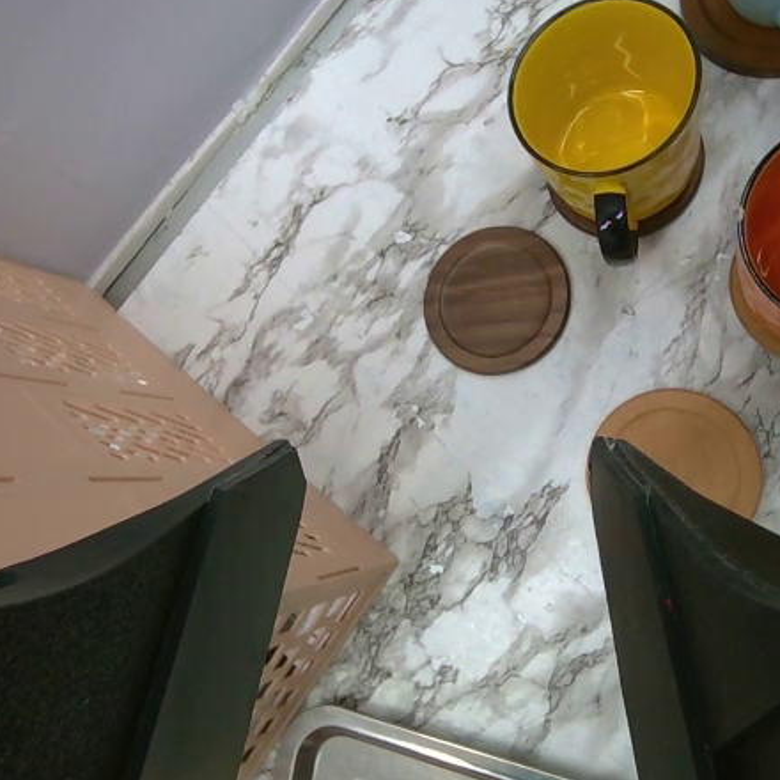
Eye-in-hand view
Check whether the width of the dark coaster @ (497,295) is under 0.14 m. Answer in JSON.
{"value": true}
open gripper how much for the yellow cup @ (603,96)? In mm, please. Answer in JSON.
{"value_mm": 83}
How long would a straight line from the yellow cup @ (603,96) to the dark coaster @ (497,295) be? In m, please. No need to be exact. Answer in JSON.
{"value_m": 0.13}
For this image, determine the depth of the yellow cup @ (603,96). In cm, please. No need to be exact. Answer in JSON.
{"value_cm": 39}
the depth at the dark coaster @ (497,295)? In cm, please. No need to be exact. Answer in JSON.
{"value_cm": 41}
